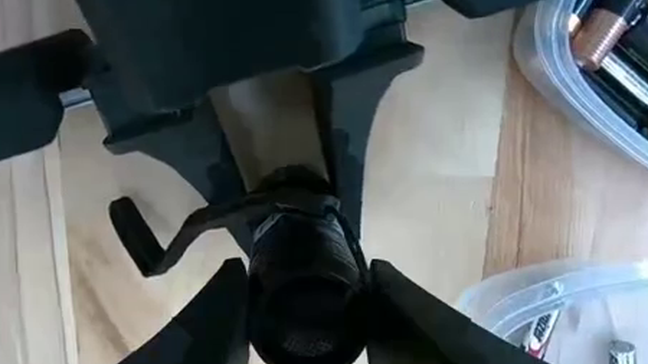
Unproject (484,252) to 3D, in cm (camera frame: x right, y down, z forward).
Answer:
(6.8, 3.0, 20.6)

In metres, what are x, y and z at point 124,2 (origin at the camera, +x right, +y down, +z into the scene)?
(-0.030, -0.027, 0.070)

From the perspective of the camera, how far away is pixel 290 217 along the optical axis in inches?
4.62

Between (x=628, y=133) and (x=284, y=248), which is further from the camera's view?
(x=628, y=133)

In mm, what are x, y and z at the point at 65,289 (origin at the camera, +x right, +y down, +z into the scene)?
(-114, 48, 194)

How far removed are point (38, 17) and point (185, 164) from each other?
0.09 metres

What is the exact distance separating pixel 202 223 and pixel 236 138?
0.04 metres

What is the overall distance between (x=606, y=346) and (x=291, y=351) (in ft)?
0.61

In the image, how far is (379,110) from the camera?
0.636ft

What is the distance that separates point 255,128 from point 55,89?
0.08 meters

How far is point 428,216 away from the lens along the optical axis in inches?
7.95

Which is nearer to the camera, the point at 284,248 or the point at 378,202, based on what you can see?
the point at 284,248

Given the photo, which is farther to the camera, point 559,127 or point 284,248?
point 559,127

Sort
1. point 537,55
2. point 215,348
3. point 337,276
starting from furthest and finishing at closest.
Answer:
point 537,55 > point 337,276 > point 215,348

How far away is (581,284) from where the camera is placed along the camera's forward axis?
0.681 feet

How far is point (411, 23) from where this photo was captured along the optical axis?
0.623ft

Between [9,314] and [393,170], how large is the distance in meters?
0.18

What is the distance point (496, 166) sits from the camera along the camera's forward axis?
0.20 metres

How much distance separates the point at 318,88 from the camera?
152mm

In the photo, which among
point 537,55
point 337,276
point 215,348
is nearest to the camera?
point 215,348

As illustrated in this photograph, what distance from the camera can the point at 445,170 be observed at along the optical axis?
0.20 meters

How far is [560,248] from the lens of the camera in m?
0.21

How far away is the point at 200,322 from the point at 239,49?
0.147ft
